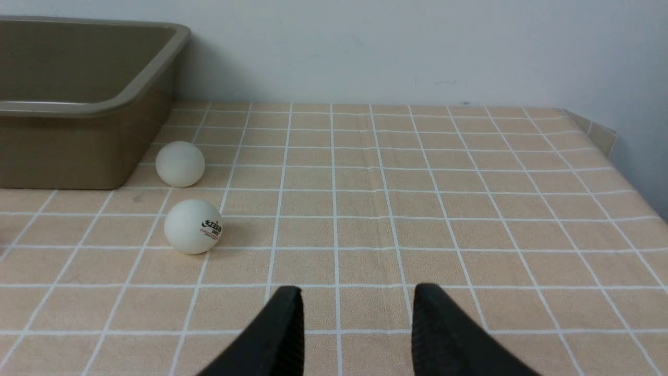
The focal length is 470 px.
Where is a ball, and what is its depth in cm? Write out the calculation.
Location: (179, 160)
Endpoints: (180, 141), (180, 187)
Size in pixels = 187 - 141 = 46 px
Physical size ≈ 4.0 cm
Depth = focal length × physical size / size in pixels = 470 × 4.0 / 46 = 40.9 cm
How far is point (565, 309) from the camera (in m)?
0.33
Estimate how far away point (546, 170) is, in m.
0.48
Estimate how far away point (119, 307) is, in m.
0.31
